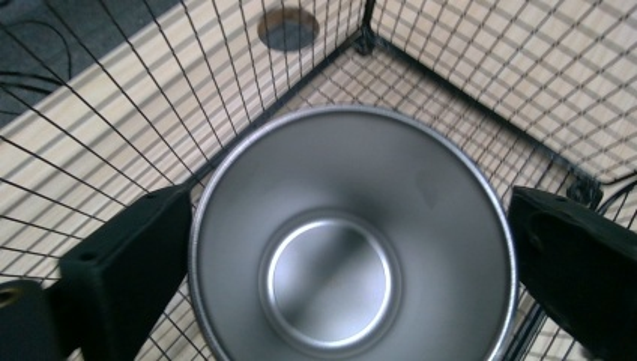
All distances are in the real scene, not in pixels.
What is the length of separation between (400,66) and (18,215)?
0.273 meters

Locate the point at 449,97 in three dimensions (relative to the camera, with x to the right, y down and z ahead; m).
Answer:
(0.096, -0.062, 0.239)

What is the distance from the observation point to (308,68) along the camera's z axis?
0.805 feet

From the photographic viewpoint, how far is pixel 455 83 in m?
0.246

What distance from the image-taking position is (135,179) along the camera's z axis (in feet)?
0.685

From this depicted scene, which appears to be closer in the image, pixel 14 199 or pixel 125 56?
pixel 14 199

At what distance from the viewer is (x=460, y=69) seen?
0.822 ft

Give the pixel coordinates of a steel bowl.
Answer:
(353,242)

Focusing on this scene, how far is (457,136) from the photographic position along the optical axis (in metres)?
0.228

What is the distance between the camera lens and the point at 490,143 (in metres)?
0.226

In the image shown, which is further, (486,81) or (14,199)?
(486,81)

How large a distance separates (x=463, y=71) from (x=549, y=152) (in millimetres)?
85

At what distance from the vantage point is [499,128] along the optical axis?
232mm

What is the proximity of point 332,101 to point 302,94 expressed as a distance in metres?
0.023

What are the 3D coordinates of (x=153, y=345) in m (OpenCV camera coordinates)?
(-0.087, 0.087, 0.171)

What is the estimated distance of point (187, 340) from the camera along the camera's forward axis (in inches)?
6.94

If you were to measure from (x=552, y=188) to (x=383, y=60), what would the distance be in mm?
148
